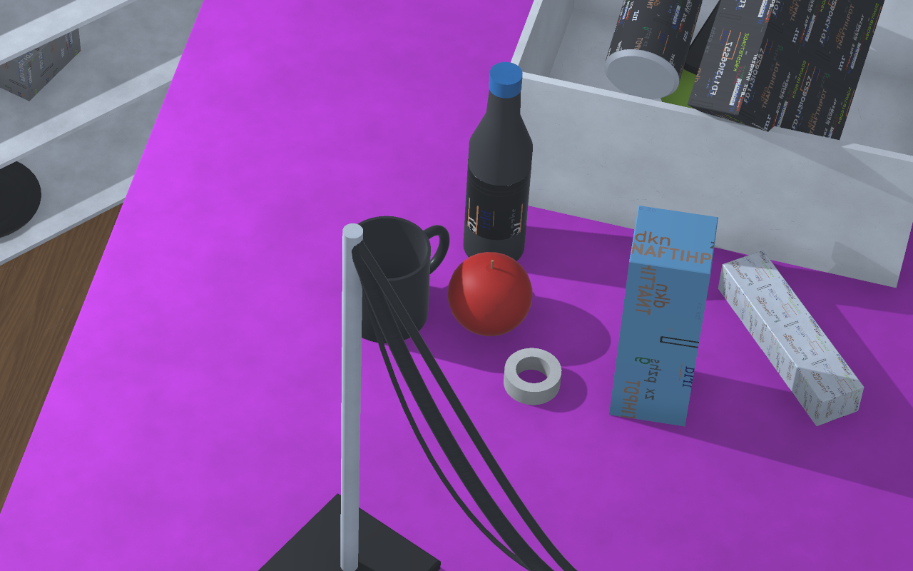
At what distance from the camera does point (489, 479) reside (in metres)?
2.29

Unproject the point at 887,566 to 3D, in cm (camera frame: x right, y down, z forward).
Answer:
(38.0, 24.8, 224.8)

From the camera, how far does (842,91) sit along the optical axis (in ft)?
7.99

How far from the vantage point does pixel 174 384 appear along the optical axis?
2354 millimetres

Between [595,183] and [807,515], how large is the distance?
403 millimetres

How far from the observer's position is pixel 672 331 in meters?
2.25

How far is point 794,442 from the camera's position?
91.98 inches

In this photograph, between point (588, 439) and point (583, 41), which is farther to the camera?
point (583, 41)

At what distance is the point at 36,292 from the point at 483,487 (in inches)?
64.88

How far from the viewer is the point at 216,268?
2.45m

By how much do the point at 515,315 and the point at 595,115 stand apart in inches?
8.13

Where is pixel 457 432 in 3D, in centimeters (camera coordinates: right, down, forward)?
(0.1, 13.4, 233.0)

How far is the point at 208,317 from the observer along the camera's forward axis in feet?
7.90

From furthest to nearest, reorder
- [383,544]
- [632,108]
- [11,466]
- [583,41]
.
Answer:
[11,466], [583,41], [632,108], [383,544]

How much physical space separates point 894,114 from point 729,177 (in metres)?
0.29

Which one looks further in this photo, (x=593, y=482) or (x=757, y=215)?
(x=757, y=215)

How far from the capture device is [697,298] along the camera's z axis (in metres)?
2.21

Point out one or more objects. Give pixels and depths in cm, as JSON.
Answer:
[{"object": "bottle", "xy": [498, 170], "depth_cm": 236.5}]
